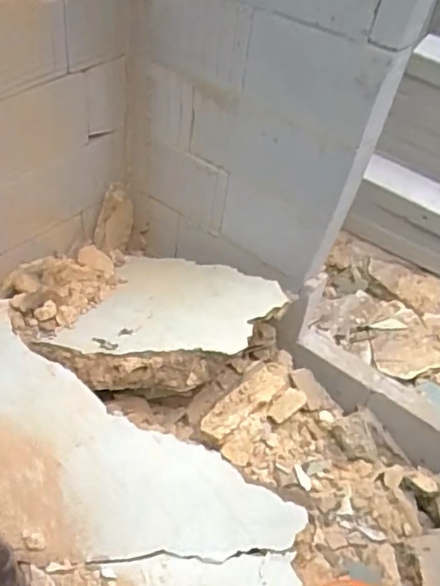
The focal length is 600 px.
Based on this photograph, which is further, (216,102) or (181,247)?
(181,247)

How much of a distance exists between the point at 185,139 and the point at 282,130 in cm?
31.0

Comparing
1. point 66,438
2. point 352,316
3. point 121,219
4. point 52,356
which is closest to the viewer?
point 66,438

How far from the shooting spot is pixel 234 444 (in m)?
1.489

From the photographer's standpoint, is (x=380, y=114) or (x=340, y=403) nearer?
(x=380, y=114)

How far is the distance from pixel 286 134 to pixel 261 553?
99.4 centimetres

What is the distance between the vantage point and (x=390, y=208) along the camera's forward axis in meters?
2.384

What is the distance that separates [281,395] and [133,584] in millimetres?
660

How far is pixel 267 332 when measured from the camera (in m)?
1.734

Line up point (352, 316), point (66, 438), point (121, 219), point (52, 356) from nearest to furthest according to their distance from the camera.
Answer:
point (66, 438) → point (52, 356) → point (121, 219) → point (352, 316)

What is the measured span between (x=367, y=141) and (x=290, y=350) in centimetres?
65.7

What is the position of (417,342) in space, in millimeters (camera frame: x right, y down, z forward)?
(662, 172, 2087)

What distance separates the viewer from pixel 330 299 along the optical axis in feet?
7.247

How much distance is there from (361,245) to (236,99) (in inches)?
40.99

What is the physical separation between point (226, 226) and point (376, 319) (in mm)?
700

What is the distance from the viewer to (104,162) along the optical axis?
1784 millimetres

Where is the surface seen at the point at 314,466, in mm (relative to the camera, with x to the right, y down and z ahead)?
(250, 465, 1607)

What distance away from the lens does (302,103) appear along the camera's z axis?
1467mm

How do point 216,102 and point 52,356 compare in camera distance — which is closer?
point 52,356

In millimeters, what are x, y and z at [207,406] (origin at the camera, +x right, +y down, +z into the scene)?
(-35, 304, 1582)

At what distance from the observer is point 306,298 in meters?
1.707

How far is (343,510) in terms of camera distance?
1.550 meters

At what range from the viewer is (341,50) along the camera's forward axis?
4.365 ft
